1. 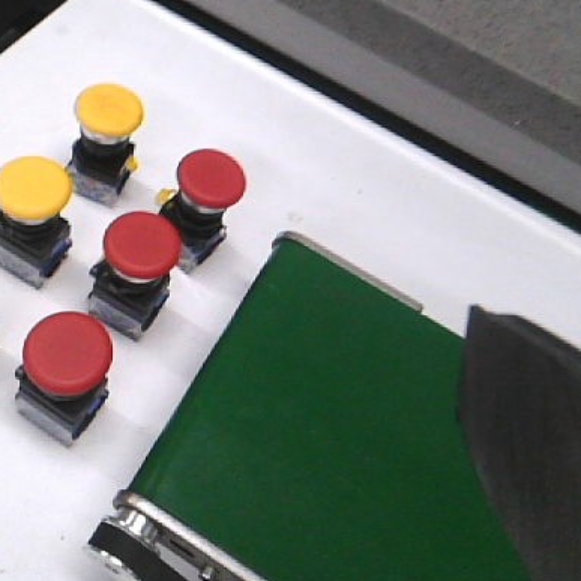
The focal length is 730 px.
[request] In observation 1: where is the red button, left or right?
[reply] left
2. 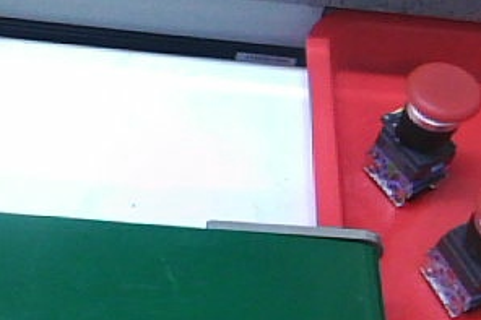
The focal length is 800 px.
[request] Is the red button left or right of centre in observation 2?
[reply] right
